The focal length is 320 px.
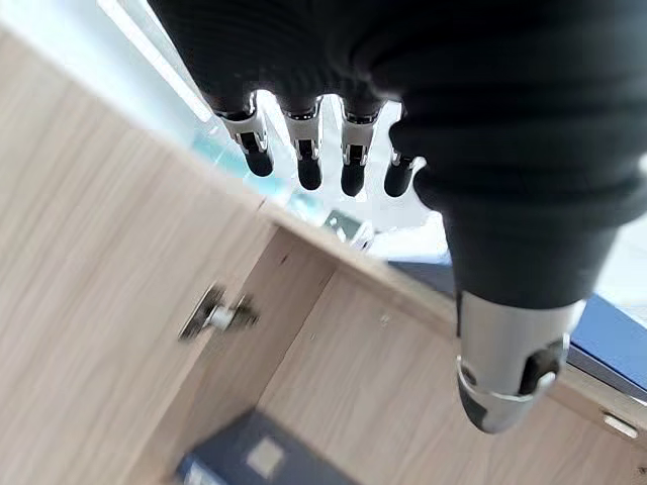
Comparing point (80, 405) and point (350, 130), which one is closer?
point (350, 130)

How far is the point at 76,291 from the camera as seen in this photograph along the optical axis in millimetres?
209

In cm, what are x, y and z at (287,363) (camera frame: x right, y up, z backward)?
(-8.5, -20.2, -61.8)

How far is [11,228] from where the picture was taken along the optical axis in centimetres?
17.0

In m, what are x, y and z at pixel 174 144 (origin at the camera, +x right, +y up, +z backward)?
(-0.108, 0.080, -0.219)

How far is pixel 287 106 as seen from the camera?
0.125 metres

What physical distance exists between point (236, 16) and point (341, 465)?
677mm

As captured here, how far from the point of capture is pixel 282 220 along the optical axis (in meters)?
0.330

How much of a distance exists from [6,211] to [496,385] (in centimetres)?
23.8

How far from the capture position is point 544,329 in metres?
0.069

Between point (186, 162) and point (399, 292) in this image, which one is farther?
point (399, 292)

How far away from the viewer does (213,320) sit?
31.4cm

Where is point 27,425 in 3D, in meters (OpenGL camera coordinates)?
(-0.212, -0.116, -0.218)

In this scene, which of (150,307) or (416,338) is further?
(416,338)

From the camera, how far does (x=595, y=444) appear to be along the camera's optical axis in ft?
1.608

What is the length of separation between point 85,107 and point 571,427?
703 mm

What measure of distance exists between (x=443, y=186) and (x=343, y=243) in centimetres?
25.8

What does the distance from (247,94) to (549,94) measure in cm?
7.7

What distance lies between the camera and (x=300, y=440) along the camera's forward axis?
60.7cm

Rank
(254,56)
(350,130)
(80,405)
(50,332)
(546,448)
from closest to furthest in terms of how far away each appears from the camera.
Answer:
(254,56) < (350,130) < (50,332) < (80,405) < (546,448)

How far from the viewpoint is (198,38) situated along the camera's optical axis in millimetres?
67

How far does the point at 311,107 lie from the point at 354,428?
59.3cm

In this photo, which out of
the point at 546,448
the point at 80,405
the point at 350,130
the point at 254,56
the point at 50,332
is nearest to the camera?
the point at 254,56
